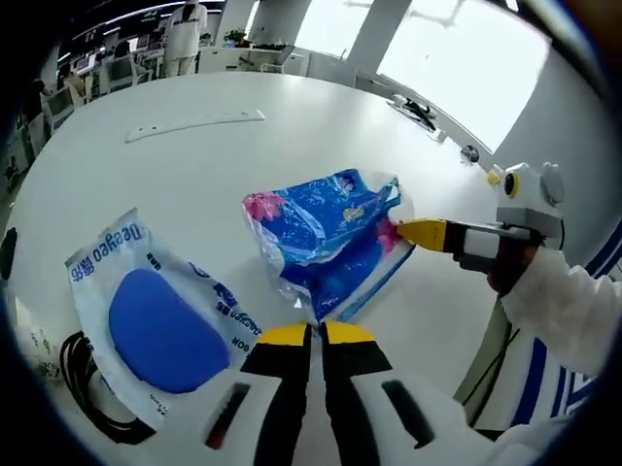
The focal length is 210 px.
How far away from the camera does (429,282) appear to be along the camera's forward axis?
0.240m

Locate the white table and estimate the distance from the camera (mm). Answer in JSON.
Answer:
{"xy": [194, 166], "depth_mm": 239}

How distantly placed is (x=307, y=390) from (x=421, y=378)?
12.4cm

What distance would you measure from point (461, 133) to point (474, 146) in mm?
199

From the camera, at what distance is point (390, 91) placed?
1.867m

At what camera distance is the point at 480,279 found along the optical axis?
0.285m

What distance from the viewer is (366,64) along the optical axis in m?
2.090

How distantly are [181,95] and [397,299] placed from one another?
0.684 metres

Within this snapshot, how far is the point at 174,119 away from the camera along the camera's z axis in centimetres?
30.1

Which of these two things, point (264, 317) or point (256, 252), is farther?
point (256, 252)

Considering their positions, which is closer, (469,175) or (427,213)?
(427,213)

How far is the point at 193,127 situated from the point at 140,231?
25.5cm

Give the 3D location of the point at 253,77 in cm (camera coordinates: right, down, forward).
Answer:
(-25.6, -62.6, 63.1)

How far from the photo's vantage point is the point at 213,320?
13.3cm

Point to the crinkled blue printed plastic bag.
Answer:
[331,237]

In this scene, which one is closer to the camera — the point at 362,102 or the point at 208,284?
the point at 208,284

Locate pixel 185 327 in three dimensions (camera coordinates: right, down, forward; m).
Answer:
(-0.099, 0.073, 0.119)

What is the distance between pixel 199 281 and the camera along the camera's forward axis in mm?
151

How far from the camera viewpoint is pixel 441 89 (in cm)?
153.9
